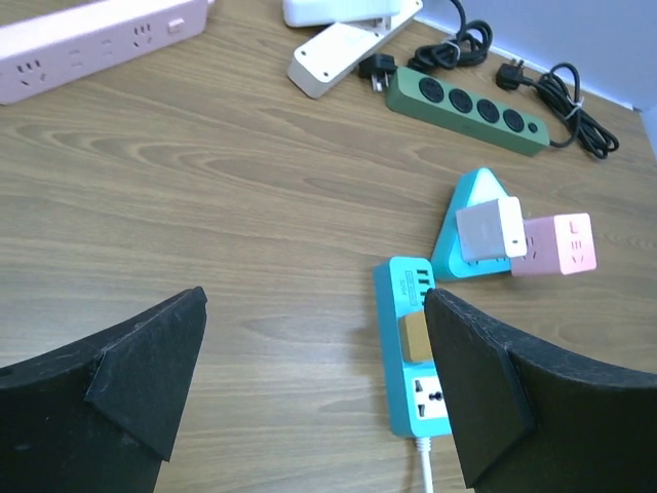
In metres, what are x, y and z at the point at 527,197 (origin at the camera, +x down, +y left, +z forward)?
(-0.074, -0.264, 0.539)

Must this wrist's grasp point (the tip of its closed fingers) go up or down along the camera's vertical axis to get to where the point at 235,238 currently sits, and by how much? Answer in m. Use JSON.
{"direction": "up", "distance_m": 0.028}

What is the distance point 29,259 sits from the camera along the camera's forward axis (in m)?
0.284

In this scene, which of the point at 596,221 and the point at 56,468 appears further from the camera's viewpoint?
the point at 596,221

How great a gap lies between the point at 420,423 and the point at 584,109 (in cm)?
65.1

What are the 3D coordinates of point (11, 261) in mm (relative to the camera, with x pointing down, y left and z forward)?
(6, 225, 279)

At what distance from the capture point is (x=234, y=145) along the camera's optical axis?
383 millimetres

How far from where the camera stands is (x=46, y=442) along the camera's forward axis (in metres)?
0.067

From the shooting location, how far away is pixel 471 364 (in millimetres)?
105

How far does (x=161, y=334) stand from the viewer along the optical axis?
11.2 cm

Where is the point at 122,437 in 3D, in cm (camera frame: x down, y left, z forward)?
(4.2, 4.8, 9.1)

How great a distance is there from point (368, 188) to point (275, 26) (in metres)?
0.219

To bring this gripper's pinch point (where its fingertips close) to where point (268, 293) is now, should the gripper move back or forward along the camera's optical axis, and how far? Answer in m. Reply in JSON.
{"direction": "forward", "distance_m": 0.198}

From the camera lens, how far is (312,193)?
0.401 meters

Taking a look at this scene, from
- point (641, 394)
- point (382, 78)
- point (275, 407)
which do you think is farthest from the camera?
point (382, 78)

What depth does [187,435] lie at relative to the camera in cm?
28.7

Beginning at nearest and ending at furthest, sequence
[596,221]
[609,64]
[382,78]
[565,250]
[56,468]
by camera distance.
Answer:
1. [56,468]
2. [565,250]
3. [382,78]
4. [596,221]
5. [609,64]

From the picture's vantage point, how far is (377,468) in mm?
334

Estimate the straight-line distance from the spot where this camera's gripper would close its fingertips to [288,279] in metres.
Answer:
0.213

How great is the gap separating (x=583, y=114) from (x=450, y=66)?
275 mm

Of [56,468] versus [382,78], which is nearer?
[56,468]

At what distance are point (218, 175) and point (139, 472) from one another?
0.300 meters

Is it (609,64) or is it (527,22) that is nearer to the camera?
(527,22)

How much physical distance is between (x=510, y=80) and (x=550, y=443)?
25.13 inches

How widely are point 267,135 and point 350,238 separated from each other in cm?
13.3

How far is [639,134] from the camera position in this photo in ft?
2.461

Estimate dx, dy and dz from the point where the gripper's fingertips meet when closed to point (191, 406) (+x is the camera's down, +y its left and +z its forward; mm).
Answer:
(97, 97, 145)
